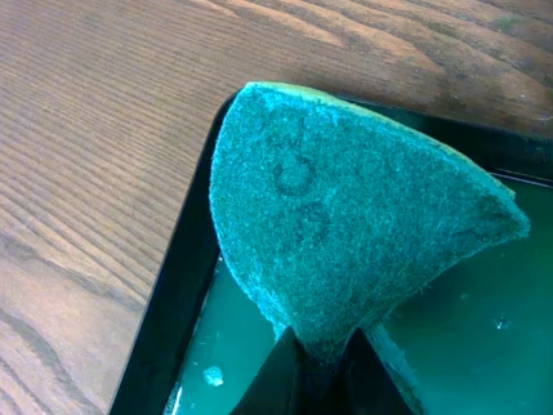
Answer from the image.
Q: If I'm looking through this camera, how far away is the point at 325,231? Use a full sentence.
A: The scene depth at the point at 325,231 is 8.6 centimetres.
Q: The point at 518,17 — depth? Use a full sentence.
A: The z-distance from the camera to the point at 518,17 is 20.3 centimetres.
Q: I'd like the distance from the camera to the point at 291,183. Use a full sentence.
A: The point at 291,183 has a depth from the camera of 8.9 centimetres.
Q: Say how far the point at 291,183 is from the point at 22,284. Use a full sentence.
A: The straight-line distance between the point at 291,183 and the point at 22,284 is 26.6 centimetres.
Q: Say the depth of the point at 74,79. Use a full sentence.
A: The distance from the camera to the point at 74,79 is 31.1 centimetres.
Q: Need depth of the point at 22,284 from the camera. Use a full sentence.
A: The point at 22,284 lies at roughly 28.9 centimetres from the camera.
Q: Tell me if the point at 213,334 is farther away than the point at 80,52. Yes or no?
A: no
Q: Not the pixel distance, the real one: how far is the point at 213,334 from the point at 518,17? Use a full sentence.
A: The direct distance between the point at 213,334 and the point at 518,17 works out to 23.2 centimetres.
